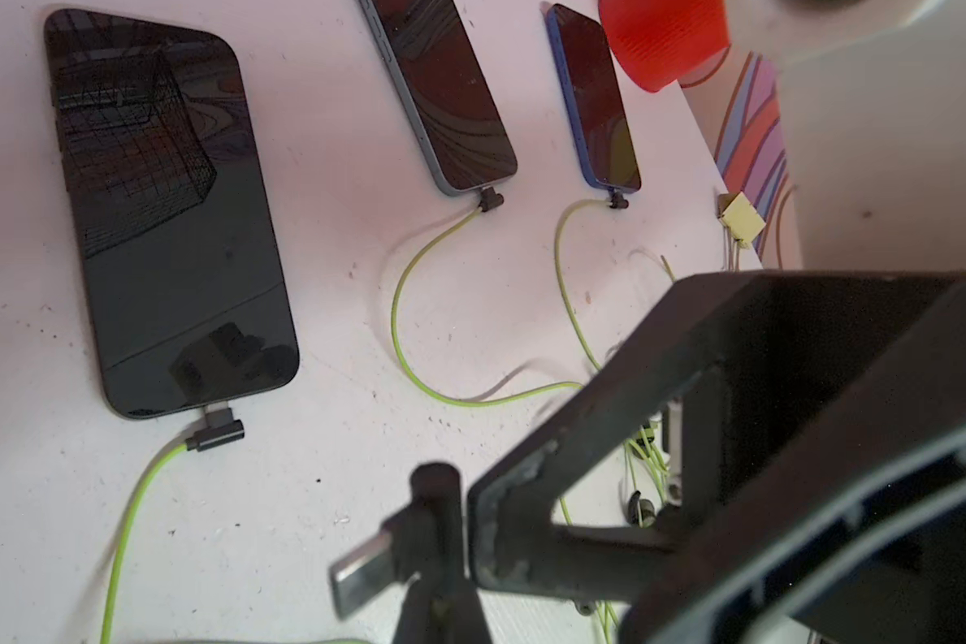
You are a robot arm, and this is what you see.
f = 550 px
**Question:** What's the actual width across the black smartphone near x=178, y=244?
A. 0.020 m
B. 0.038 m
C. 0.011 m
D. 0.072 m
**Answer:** D.

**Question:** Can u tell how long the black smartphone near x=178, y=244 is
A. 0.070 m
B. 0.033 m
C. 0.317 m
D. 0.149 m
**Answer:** D.

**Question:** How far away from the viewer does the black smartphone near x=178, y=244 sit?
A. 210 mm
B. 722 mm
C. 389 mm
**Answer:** A.

